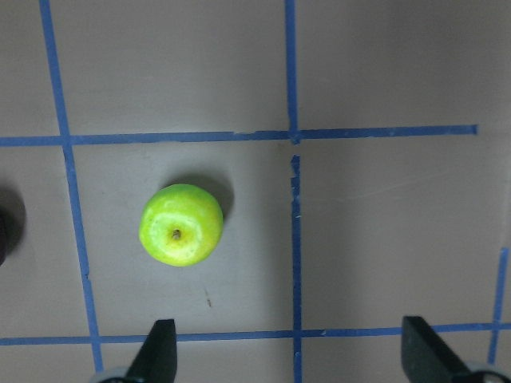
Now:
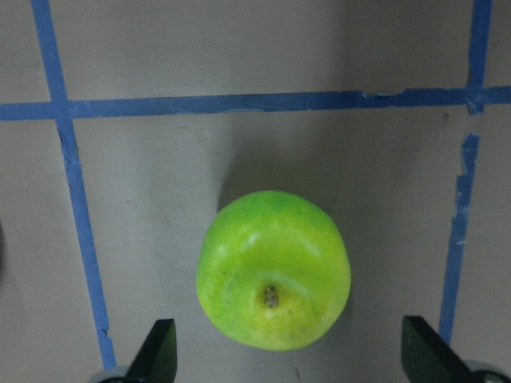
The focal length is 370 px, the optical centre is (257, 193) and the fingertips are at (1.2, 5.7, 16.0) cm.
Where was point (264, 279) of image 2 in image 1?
[172, 224]
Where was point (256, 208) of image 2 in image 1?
[170, 189]
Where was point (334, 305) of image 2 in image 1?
[211, 238]
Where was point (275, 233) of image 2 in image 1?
[176, 200]
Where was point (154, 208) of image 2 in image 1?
[118, 196]
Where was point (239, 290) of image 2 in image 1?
[159, 230]
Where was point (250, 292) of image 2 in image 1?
[164, 231]
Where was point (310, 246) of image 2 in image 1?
[195, 206]
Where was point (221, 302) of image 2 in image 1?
[149, 236]
